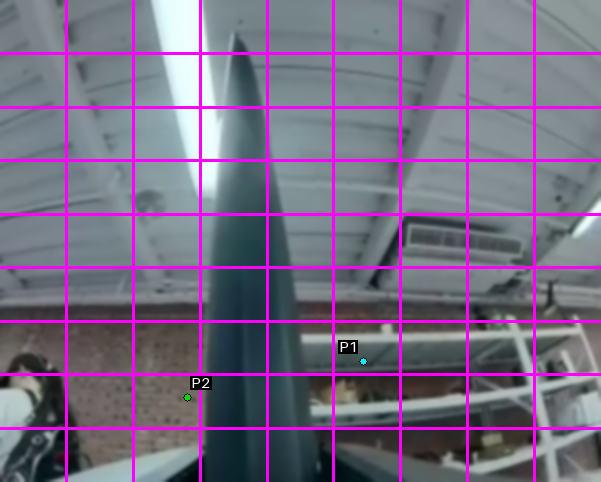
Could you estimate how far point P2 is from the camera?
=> 1.67 meters
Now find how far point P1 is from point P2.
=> 1.40 meters
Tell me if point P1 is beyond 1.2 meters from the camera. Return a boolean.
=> true
